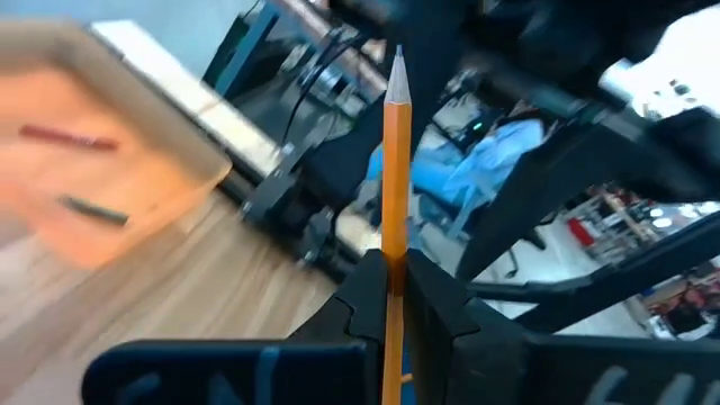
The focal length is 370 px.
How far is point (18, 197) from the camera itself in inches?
13.66

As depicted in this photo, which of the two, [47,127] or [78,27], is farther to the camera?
[78,27]

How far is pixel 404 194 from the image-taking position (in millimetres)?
96

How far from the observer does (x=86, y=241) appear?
1.186 feet

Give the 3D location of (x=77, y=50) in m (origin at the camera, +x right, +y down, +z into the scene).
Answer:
(-0.367, -0.200, 0.463)

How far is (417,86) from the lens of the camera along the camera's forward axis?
164mm

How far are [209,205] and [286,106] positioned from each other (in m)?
2.153

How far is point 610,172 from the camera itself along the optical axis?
0.507ft

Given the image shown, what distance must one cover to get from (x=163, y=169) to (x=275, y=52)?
73.69 inches

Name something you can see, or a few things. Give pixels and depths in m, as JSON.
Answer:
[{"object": "red crayon", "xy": [68, 137], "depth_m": 0.418}, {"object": "orange bin", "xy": [101, 179], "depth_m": 0.415}]

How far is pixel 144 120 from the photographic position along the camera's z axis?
19.39 inches

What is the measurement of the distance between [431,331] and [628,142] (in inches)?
5.25

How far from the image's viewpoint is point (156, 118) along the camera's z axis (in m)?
0.487

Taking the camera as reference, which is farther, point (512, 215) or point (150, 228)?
point (150, 228)

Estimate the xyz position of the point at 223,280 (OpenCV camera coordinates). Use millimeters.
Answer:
(-167, 90, 436)

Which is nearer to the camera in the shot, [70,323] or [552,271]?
[70,323]

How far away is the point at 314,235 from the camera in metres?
0.537

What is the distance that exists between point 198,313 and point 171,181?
7.46 inches
